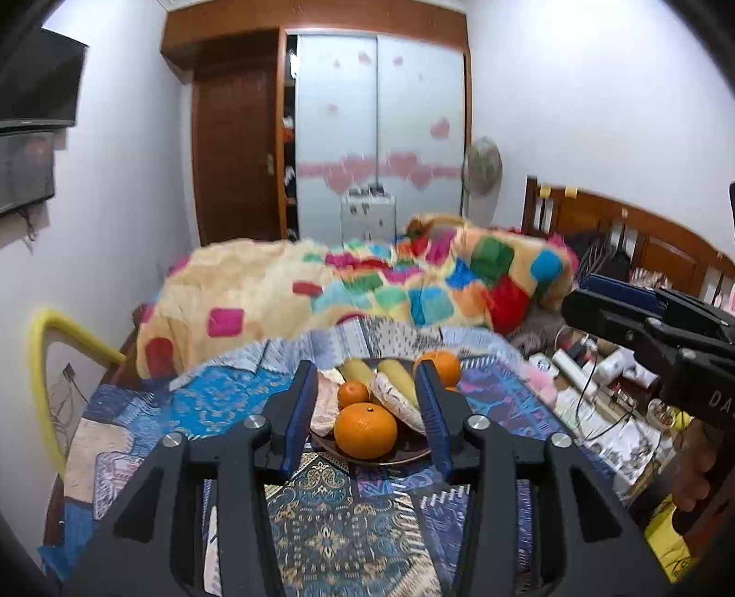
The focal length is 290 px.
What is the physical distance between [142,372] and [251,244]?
638 millimetres

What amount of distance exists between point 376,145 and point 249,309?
1801 millimetres

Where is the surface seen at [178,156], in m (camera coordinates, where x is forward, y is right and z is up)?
(1.972, -1.753, 1.309)

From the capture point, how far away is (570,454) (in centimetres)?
5.4

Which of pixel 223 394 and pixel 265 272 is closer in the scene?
pixel 223 394

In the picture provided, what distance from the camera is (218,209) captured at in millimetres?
2386

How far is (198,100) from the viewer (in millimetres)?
1862

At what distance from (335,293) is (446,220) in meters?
0.69

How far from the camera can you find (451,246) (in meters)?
0.94

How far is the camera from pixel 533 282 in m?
0.66

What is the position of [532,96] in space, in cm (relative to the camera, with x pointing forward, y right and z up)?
(123.8, 105.1, 128.5)

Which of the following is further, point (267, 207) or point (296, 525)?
point (267, 207)

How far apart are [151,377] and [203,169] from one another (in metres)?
2.40

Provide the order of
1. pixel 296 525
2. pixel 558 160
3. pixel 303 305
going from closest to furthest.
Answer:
pixel 296 525 → pixel 303 305 → pixel 558 160

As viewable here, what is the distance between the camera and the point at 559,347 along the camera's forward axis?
2.450ft

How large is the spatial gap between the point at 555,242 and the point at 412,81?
161.6 centimetres

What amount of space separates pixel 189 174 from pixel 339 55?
1.74m

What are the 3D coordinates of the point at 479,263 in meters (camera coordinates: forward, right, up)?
(0.831, 0.347, 0.107)

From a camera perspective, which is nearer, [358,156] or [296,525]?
[296,525]

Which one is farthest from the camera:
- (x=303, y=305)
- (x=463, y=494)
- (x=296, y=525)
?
(x=303, y=305)

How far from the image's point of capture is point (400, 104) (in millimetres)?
1821

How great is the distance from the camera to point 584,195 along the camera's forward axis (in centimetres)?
108.9

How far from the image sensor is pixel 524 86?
1.27 metres
